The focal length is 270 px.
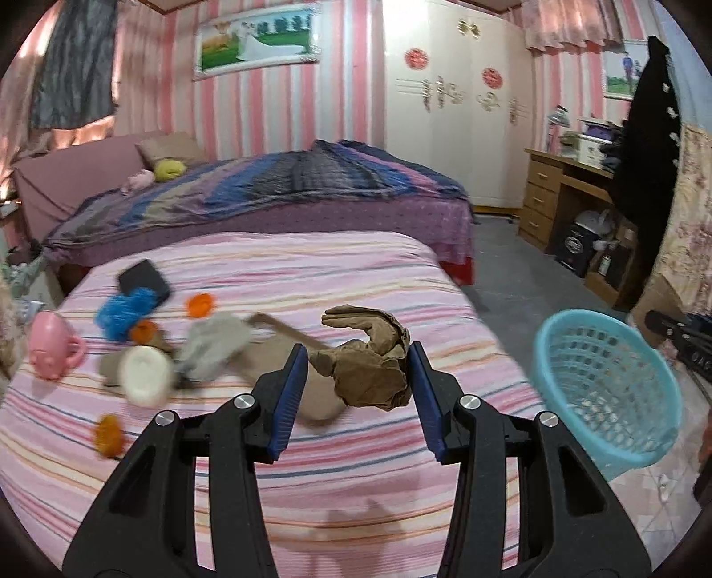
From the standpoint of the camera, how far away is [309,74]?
2.102 metres

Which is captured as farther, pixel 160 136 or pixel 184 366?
pixel 160 136

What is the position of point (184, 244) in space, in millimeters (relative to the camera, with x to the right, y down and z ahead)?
(-327, -73, 449)

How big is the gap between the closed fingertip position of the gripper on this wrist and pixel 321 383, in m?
0.114

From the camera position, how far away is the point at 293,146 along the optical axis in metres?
2.473

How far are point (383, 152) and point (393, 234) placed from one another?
1674mm

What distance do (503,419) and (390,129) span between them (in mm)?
2303

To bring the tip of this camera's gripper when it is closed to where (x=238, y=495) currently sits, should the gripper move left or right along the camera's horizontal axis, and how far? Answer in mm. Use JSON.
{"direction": "left", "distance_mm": 25}

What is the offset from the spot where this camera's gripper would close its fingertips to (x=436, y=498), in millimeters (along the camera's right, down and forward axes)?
(54, 109, 5)

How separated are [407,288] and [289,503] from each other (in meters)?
0.275

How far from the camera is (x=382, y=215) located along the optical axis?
901 millimetres

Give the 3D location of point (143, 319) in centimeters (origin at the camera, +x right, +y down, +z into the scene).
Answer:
(-26.1, 4.5, 26.1)

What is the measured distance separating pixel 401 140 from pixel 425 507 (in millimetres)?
2325

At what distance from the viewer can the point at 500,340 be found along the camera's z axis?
952mm

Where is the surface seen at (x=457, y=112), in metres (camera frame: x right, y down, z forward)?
(0.875, -1.467, 1.926)

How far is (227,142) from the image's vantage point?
7.638 ft

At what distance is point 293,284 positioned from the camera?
0.359 meters

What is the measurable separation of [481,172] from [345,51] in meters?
1.808

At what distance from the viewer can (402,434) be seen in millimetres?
183

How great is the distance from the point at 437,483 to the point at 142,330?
331 mm

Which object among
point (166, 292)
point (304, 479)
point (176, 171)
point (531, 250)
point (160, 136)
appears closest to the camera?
point (304, 479)

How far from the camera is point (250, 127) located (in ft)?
7.547

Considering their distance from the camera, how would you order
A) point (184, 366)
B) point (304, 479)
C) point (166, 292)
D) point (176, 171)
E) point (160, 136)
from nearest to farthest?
point (304, 479)
point (184, 366)
point (166, 292)
point (176, 171)
point (160, 136)

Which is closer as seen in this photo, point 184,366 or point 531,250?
point 184,366

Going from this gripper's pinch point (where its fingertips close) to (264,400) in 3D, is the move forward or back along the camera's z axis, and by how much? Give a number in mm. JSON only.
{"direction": "back", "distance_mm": 53}

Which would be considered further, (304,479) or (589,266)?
(589,266)

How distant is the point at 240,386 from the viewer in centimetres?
22.0
